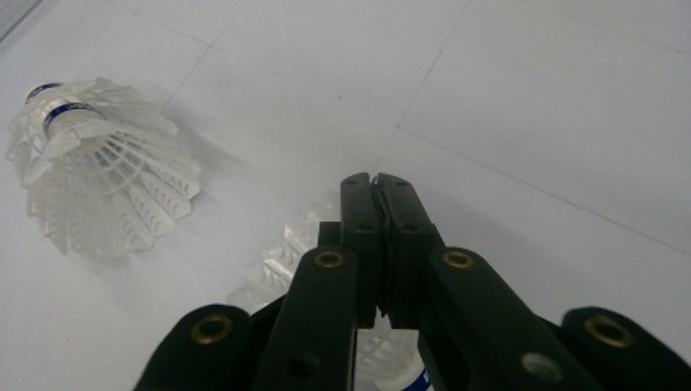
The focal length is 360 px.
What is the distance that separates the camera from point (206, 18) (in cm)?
21.3

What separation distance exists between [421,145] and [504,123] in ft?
0.14

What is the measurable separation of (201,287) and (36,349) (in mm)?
78

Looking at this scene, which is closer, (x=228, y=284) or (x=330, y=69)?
(x=228, y=284)

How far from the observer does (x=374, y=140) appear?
178 mm

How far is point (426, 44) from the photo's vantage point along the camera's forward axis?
19.4cm

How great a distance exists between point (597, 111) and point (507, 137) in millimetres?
47

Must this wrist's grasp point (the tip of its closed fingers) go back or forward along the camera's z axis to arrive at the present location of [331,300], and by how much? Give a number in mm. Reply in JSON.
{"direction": "back", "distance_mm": 51}

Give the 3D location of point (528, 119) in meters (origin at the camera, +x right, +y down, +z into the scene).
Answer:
(0.091, -0.038, 0.175)

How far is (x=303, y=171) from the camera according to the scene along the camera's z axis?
175 mm

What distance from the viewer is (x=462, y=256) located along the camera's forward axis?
75 millimetres

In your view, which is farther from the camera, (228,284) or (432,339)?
(228,284)

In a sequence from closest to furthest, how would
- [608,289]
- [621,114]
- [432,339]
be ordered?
[432,339] < [608,289] < [621,114]

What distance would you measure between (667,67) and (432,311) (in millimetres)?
201

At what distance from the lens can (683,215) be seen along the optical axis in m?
0.16

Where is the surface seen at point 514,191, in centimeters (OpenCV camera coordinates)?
(7.9, -0.2, 16.4)

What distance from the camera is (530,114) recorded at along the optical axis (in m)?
0.18

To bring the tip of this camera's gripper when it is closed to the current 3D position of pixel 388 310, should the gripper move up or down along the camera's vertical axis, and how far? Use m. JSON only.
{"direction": "down", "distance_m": 0.021}

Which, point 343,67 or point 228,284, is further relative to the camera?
point 343,67

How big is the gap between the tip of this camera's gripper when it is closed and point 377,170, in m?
0.06

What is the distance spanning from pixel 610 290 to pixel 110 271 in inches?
8.83

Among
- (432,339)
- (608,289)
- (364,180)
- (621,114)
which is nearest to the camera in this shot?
(432,339)

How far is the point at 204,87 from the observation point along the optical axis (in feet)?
0.65

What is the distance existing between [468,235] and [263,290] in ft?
0.31

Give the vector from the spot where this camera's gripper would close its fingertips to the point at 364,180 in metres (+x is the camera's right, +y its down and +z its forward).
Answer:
(-0.003, -0.012, 0.003)

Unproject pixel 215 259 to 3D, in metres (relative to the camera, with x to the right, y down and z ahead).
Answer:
(-0.060, 0.030, 0.165)

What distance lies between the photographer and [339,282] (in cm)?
6.6
